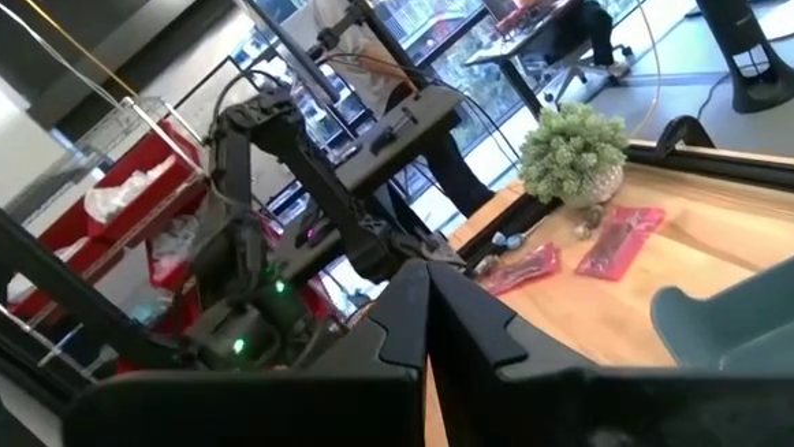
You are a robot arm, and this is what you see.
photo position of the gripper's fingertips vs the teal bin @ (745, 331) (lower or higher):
Higher
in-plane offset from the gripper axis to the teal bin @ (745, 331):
Right: 26.4 cm, down: 15.8 cm
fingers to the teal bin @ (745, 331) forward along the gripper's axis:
18.8 cm
